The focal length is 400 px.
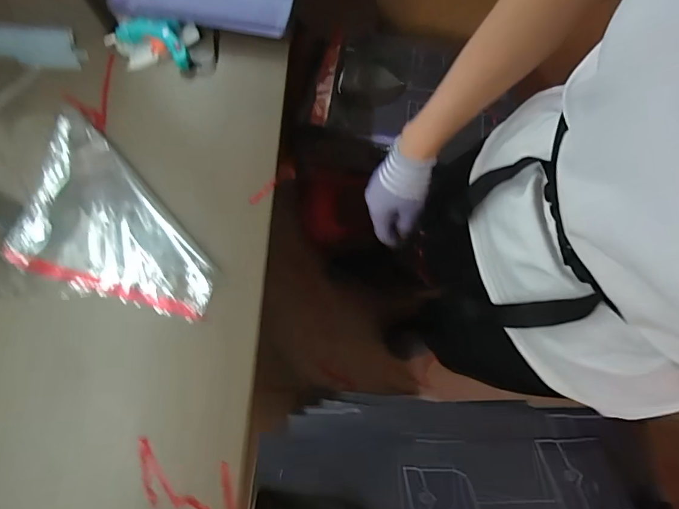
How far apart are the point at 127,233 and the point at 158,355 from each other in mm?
184

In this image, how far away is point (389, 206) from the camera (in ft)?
1.624

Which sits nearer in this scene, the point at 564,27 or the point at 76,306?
the point at 564,27

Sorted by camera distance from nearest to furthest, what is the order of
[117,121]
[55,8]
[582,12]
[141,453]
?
1. [582,12]
2. [141,453]
3. [117,121]
4. [55,8]

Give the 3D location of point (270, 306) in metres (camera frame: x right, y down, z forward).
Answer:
(-0.205, 0.154, 1.192)

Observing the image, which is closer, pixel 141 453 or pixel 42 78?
pixel 141 453

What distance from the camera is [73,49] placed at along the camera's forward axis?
68.0 centimetres

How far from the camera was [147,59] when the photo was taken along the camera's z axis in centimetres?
66.9

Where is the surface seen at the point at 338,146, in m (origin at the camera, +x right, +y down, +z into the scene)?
(-0.003, -0.234, 0.875)

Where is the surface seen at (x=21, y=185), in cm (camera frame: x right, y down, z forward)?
(-50.8, -11.0, 63.0)

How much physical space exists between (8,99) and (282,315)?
0.803 m

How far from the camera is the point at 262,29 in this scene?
65.2 centimetres

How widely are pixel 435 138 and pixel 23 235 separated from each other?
0.592m

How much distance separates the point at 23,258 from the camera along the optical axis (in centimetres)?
57.5

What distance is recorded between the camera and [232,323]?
57.1cm

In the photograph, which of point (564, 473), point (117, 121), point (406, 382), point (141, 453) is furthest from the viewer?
point (406, 382)

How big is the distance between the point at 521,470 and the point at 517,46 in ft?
1.467

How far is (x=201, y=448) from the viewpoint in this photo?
0.518m

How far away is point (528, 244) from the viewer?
1.242ft

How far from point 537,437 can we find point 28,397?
64.4cm

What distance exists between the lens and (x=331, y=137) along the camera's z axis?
34.00 inches

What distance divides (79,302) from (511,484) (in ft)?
1.928

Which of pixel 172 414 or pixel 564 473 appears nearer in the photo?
pixel 564 473
